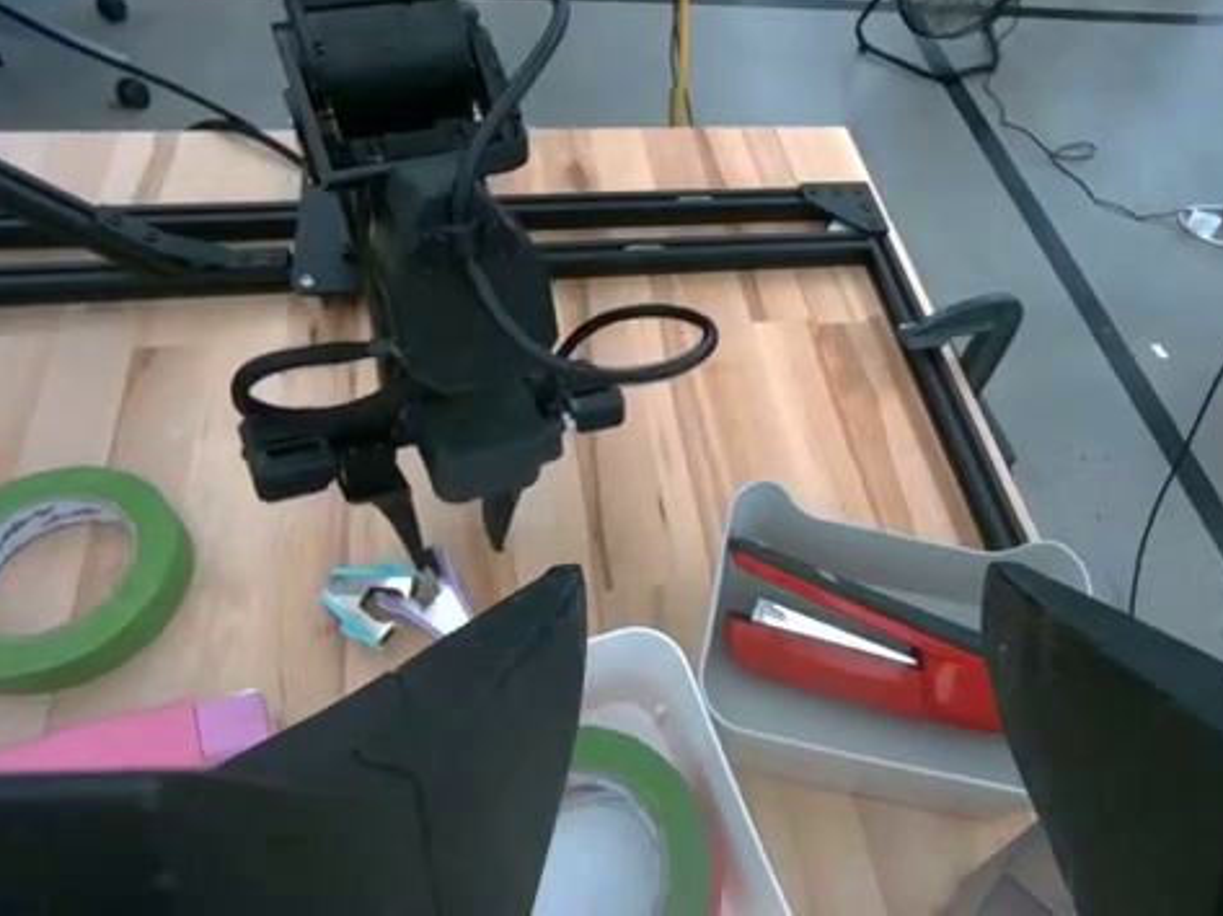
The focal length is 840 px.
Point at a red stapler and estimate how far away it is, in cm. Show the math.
Pixel: (828, 635)
Edges: (839, 698), (880, 594)
Apparent size = √((880 - 839)² + (698 - 594)²) = 112 px
True size ≈ 5.9 cm
Distance from the camera = focal length × true size / apparent size = 840 × 5.9 / 112 = 44.2 cm
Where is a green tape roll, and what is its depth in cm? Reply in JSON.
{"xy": [40, 661], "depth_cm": 40.0}
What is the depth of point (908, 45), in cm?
257.2
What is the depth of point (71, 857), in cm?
3.5
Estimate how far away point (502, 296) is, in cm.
30.7
